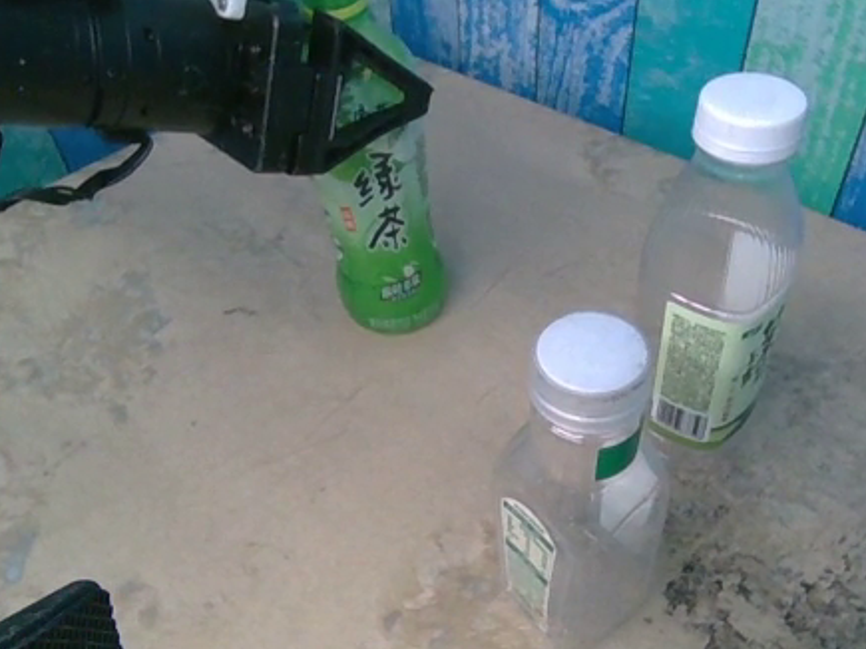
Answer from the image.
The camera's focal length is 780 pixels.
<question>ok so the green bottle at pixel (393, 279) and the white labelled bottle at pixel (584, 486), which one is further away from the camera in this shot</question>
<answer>the green bottle</answer>
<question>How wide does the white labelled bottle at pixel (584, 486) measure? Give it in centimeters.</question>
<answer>Approximately 6.5 cm.</answer>
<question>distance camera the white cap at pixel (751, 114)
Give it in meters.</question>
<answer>Estimated at 0.280 m.</answer>
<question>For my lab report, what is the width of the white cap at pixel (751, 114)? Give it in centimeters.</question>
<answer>3.8 cm, roughly.</answer>
